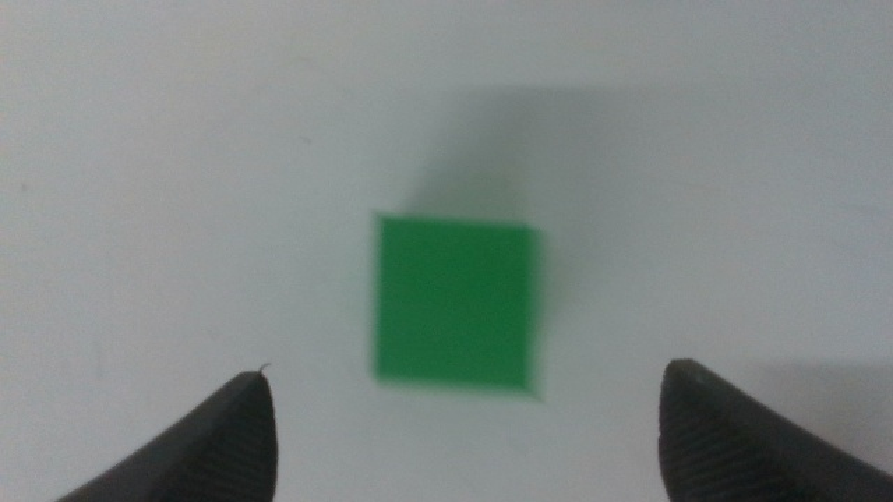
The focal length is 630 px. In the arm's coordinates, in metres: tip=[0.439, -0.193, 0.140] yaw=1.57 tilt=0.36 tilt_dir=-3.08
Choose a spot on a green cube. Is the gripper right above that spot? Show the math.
Green cube: at (456, 265)
Spot straight below the gripper: (471, 326)
Offset right in the picture ≈ -0.005 m
Offset up in the picture ≈ 0.022 m
Picture right, in the arm's axes = (cos(yaw), sin(yaw)) = (cos(1.57), sin(1.57)) = (0.001, 1.000)
Picture up, in the arm's axes = (-sin(yaw), cos(yaw)) = (-1.000, 0.001)
Move = offset right × picture right + offset up × picture up = -0.005 × (0.001, 1.000) + 0.022 × (-1.000, 0.001) = (-0.022, -0.005) m
Target = tip + move = (0.439, -0.193) + (-0.022, -0.005) = (0.417, -0.198) m
Distance to move = √((-0.022)² + (-0.005)²) = 0.023 m
Lined up (within 0.02 m)? 0.023 ≥ 0.02, so no
